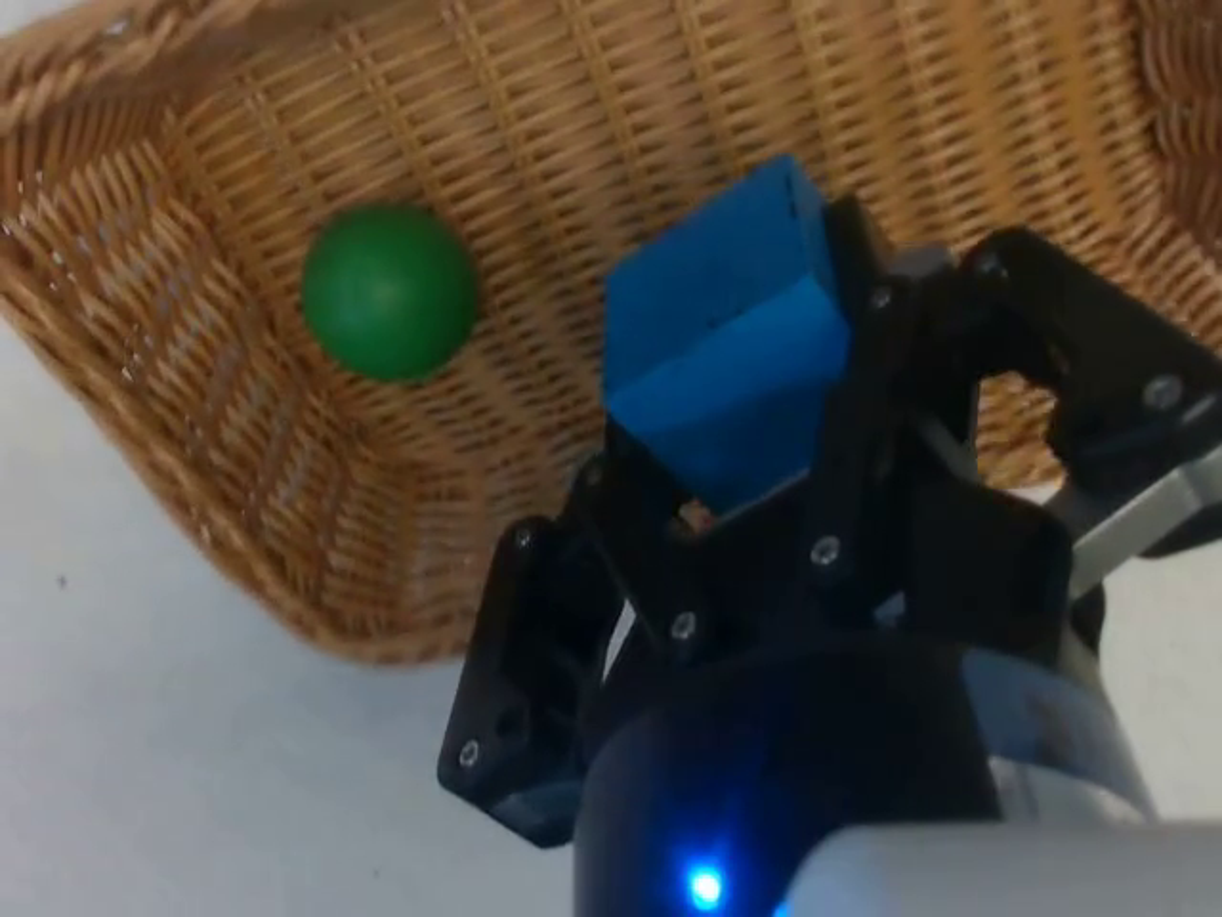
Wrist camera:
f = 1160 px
**Question:** Planning a pinch grasp on the ball seen at (392,289): how wide is it? Answer in a sentence.
**Answer:** A gripper closing on the ball seen at (392,289) needs an opening of about 4.3 centimeters.

**Question:** Please estimate how far the basket seen at (209,476) lies from the ball seen at (392,289). Answer in a sentence.
**Answer:** The ball seen at (392,289) lies at a distance from the basket seen at (209,476) of about 7.4 centimeters.

**Question:** Say the depth of the basket seen at (209,476). Answer in a sentence.
**Answer:** The distance from the camera to the basket seen at (209,476) is 30.4 centimeters.

